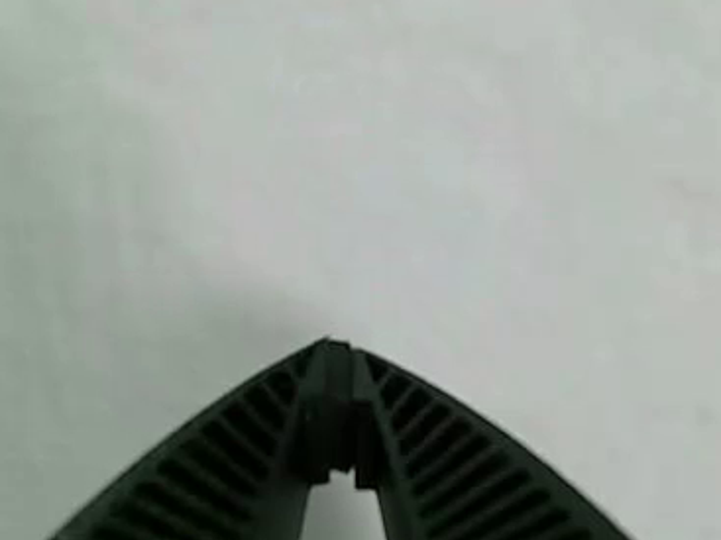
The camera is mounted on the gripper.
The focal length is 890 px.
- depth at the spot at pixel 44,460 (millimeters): 170
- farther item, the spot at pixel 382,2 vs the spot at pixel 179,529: spot at pixel 382,2
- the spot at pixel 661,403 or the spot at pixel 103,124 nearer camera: spot at pixel 661,403
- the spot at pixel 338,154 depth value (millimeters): 156
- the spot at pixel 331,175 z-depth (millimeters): 156
